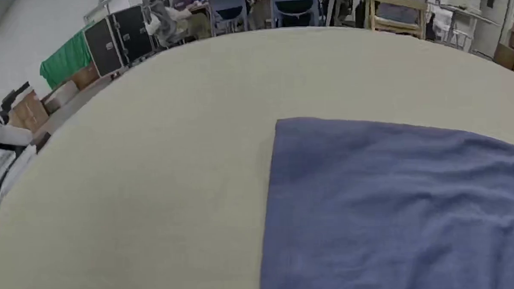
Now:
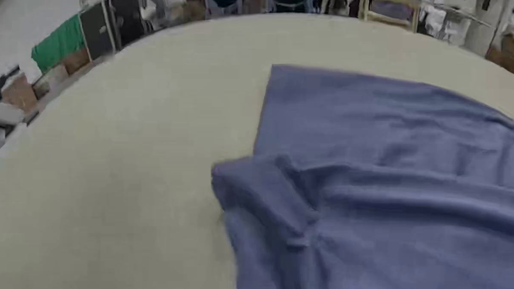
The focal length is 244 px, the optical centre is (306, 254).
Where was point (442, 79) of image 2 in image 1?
[471, 110]
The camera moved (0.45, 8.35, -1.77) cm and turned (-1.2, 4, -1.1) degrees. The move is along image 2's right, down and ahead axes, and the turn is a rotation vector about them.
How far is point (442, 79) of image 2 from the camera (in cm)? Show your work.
In image 1: (471, 110)
Lens distortion: too large to triangulate
Depth ≈ 32.2 cm
